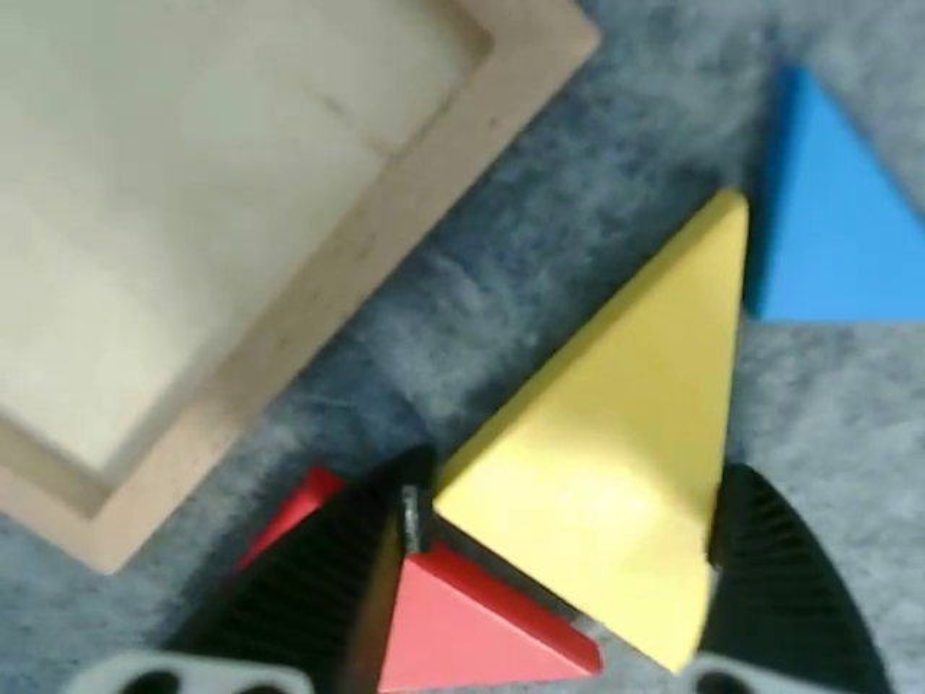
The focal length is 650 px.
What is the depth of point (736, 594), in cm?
8.7
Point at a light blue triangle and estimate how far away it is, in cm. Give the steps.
Location: (831, 217)
Edges: (834, 103), (834, 321)
Span in the image = 321 − 103 = 218 px
Real span ≈ 3.0 cm
Depth = focal length × real span / span in the image = 650 × 3.0 / 218 = 8.9 cm
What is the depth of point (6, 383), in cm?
11.0
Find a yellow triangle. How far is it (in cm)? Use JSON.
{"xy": [623, 435], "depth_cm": 10.3}
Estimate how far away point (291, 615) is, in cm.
8.3
